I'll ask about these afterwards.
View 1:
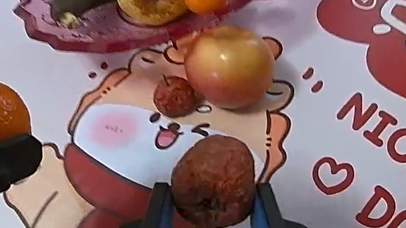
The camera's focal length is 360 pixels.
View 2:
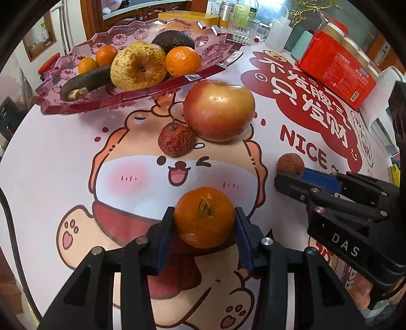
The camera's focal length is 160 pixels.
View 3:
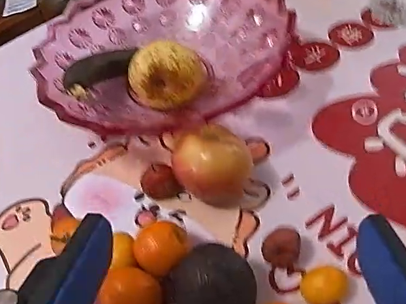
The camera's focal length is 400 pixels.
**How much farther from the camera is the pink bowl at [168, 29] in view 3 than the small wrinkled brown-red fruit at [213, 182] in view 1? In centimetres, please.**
37.6

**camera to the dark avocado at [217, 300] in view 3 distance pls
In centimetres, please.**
23.5

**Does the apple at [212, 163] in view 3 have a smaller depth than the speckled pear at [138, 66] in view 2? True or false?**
false

